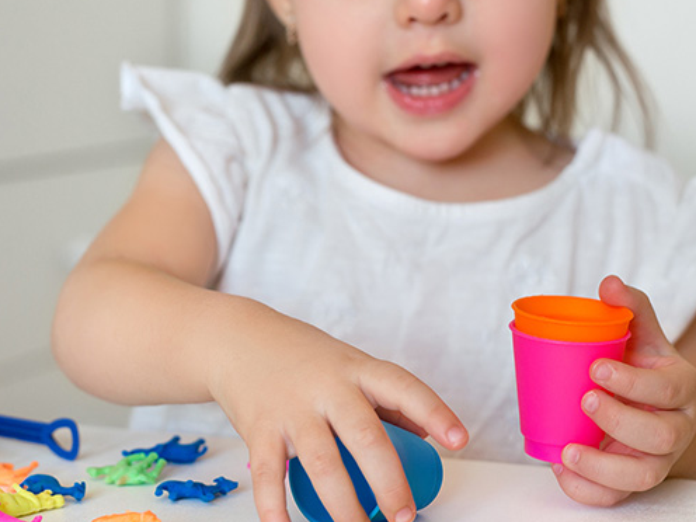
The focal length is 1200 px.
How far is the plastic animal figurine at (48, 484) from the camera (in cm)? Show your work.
Edge pixels: (22, 481), (85, 492)
Actual span ≈ 3.5 cm
Span in pixels = √((85 − 22)² + (492 − 481)²) = 64 px
Distance = focal length × actual span / span in pixels = 1200 × 3.5 / 64 = 65.6 cm
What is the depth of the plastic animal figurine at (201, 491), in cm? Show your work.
Edge pixels: (154, 492), (237, 487)
Actual span ≈ 4.4 cm
Span in pixels = √((237 − 154)² + (492 − 487)²) = 83 px
Distance = focal length × actual span / span in pixels = 1200 × 4.4 / 83 = 63.6 cm
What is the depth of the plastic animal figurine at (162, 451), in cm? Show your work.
Edge pixels: (122, 451), (206, 451)
Actual span ≈ 5.1 cm
Span in pixels = 206 − 122 = 84 px
Distance = focal length × actual span / span in pixels = 1200 × 5.1 / 84 = 72.9 cm
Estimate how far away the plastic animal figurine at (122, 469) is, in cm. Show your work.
Edge pixels: (86, 469), (166, 464)
Actual span ≈ 4.5 cm
Span in pixels = √((166 − 86)² + (469 − 464)²) = 80 px
Distance = focal length × actual span / span in pixels = 1200 × 4.5 / 80 = 67.5 cm
